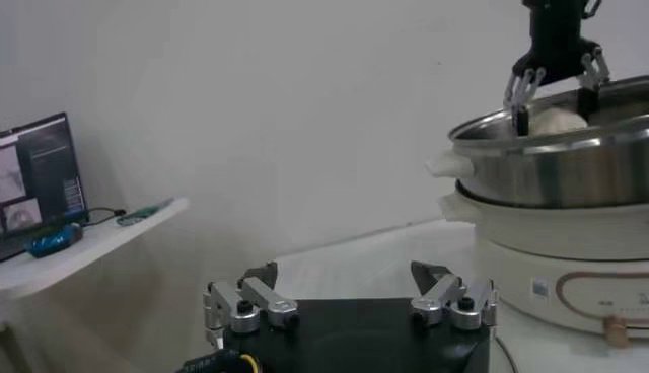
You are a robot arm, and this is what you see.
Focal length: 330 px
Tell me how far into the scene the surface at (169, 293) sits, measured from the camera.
About 86.5 centimetres
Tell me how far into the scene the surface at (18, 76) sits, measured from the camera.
About 74.0 centimetres
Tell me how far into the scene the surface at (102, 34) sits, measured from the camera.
About 70.4 centimetres
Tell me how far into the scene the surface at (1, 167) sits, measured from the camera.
About 72.0 centimetres
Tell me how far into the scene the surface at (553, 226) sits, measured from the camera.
About 31.8 centimetres
